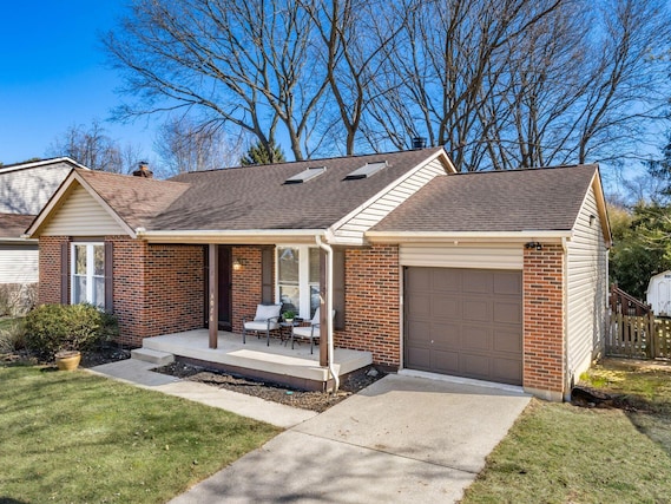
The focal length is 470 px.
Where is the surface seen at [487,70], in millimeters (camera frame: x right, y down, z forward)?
(6787, -8117, 21071)

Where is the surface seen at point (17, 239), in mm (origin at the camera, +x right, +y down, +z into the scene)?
(-12683, -518, 18182)

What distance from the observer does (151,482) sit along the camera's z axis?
4.66m

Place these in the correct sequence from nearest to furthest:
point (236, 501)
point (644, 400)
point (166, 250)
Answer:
point (236, 501)
point (644, 400)
point (166, 250)

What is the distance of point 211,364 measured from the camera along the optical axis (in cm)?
914

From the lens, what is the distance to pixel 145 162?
14681 mm

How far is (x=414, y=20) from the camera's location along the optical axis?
21894mm

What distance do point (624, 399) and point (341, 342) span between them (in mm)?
4858

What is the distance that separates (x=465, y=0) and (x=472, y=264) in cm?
1609

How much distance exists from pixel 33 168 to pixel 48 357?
53.6 feet

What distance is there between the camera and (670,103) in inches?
822

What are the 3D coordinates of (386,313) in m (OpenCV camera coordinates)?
(0.96, 1.17, 8.93)

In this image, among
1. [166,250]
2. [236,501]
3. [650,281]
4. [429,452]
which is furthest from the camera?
[650,281]

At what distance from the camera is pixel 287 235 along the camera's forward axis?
7923mm

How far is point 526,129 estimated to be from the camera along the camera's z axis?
23.8 metres

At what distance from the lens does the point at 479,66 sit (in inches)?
802

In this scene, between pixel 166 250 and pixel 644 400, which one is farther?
pixel 166 250

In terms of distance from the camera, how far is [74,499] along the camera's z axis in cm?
430

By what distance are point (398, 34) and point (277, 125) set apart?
752cm

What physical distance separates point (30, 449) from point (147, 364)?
4.20 m

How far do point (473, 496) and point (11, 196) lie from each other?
80.1 feet

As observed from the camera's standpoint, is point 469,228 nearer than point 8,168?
Yes

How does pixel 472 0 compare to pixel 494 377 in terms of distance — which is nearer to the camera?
pixel 494 377
